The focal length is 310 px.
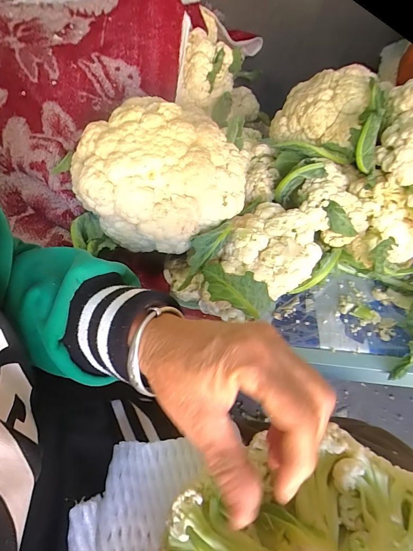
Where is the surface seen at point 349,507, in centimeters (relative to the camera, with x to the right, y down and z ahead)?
(9.0, 14.6, 19.5)

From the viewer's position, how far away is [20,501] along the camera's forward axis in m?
0.147

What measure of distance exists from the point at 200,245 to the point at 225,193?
0.066 metres

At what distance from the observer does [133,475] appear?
229mm

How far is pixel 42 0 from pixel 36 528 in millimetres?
621

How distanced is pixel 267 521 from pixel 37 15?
63.5 cm

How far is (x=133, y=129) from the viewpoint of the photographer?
1.000 ft

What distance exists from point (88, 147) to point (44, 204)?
0.320ft

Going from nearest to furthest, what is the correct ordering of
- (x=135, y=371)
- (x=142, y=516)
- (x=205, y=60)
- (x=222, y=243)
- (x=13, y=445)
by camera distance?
1. (x=13, y=445)
2. (x=135, y=371)
3. (x=142, y=516)
4. (x=222, y=243)
5. (x=205, y=60)

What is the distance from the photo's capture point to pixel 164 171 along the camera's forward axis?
301 millimetres

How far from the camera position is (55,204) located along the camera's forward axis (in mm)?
371

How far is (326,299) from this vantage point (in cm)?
43.7

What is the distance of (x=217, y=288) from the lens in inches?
12.08

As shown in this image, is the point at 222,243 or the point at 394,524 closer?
the point at 394,524

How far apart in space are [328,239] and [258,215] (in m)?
0.090

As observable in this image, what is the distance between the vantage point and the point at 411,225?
390 millimetres

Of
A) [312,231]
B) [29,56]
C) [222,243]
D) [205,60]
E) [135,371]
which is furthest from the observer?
[205,60]

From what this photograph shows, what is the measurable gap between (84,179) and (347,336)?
0.355 m

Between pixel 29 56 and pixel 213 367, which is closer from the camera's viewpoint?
pixel 213 367

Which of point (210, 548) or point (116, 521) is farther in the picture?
point (116, 521)

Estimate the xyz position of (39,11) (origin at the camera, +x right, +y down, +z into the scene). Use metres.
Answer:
(-0.236, -0.373, 0.440)

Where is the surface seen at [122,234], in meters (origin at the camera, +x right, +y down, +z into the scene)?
(-0.089, -0.044, 0.329)

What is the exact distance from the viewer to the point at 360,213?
36.5cm
